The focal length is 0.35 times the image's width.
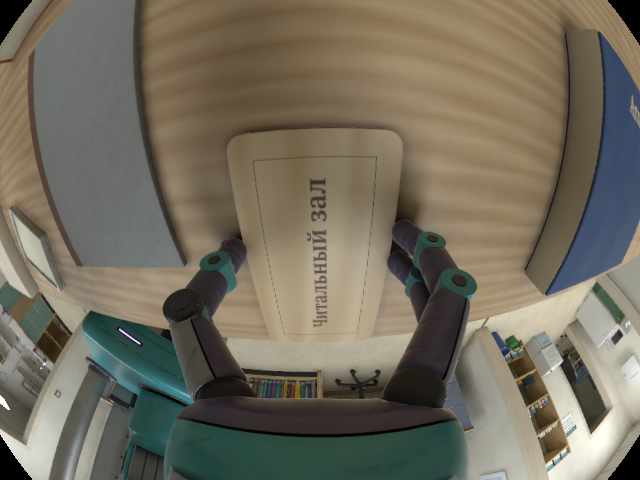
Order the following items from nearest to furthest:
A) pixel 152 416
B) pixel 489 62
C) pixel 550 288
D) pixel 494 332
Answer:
pixel 489 62 → pixel 550 288 → pixel 152 416 → pixel 494 332

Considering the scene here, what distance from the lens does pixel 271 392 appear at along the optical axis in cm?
169.6

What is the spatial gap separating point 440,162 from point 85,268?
30.5cm

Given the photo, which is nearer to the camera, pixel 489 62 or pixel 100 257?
pixel 489 62

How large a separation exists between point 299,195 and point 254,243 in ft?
0.120

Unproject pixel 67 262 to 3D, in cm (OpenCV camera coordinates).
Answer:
(-27.9, 2.5, 13.4)

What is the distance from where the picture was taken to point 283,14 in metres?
0.061

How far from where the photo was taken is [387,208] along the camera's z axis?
0.350 ft

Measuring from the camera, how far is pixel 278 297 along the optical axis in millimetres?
138

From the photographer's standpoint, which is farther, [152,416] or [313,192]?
[152,416]

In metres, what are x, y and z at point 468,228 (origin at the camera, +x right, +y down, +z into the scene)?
(0.090, -0.007, 0.117)

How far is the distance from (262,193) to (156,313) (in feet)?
0.532

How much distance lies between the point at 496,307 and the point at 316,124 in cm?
21.5

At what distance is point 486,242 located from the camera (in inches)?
4.82

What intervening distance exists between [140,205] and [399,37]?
0.159m

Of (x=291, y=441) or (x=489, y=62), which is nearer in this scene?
(x=291, y=441)

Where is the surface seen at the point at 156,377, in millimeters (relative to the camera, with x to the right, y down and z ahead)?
(-238, 200, 224)

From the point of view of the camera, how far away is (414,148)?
0.310 feet

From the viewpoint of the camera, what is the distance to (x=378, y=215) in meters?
0.109

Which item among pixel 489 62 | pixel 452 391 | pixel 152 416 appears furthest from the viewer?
pixel 452 391

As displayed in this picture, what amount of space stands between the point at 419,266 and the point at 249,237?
0.084 m

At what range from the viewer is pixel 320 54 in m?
0.073

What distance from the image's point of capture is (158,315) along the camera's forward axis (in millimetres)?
162
